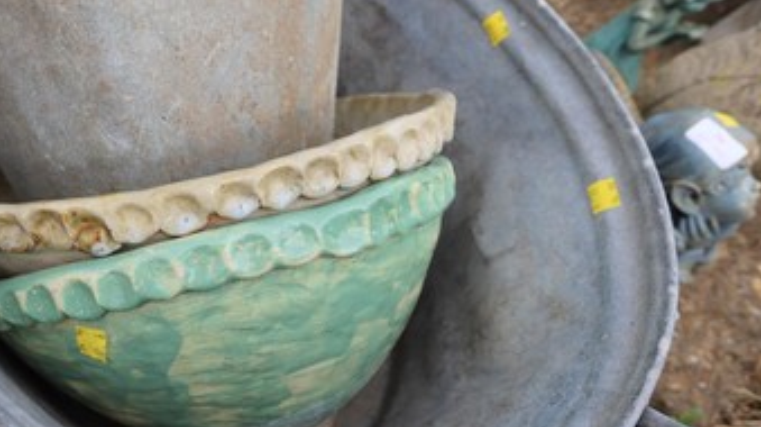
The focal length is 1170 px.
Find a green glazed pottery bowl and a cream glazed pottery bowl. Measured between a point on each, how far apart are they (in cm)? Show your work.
Green glazed pottery bowl: at (232, 322), depth ≈ 66.2 cm
Cream glazed pottery bowl: at (187, 203), depth ≈ 63.2 cm
Gap across the image ≈ 7.1 cm
Depth gap = 66.2 - 63.2 = 3.0 cm
Straight-line distance = √(gap across the image² + depth gap²) = √(7.1² + 3.0²) = 7.7 cm
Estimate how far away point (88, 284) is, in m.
0.64
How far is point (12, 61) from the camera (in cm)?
66.8
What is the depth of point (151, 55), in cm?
66.1
